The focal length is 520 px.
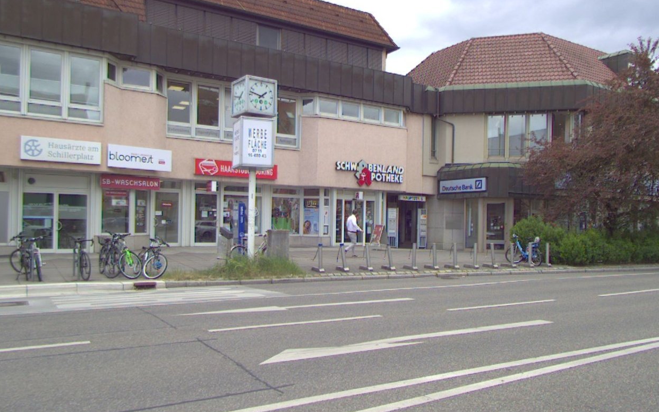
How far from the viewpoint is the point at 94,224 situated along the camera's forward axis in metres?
19.1

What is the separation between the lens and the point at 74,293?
1051 cm

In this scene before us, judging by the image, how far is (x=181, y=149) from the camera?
20.9 m

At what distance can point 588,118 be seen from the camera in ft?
75.1

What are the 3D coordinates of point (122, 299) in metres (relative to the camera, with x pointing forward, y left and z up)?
(9.55, 3.87, -1.67)

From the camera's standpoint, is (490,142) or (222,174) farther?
(490,142)

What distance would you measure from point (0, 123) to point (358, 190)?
49.3 ft

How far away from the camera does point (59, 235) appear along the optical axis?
72.7 feet

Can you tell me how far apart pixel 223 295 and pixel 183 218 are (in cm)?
1227

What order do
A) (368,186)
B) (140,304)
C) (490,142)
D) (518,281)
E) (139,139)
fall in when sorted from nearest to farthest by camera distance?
(140,304) < (518,281) < (139,139) < (368,186) < (490,142)

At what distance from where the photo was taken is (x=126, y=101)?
1922cm

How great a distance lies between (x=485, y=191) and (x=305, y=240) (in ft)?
29.3

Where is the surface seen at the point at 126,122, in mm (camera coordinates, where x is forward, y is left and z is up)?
(19188, 7606, 2993)

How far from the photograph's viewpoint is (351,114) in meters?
25.1

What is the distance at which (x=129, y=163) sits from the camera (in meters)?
18.8

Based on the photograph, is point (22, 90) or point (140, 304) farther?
point (22, 90)

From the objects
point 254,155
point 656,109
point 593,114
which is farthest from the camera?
point 593,114

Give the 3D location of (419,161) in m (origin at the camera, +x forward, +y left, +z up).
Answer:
(28.24, -4.76, 2.28)

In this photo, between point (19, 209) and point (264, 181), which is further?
point (264, 181)

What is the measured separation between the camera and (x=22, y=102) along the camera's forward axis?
1696cm

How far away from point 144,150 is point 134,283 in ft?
27.2

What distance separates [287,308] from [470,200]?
69.9ft

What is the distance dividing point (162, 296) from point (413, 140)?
2032 cm
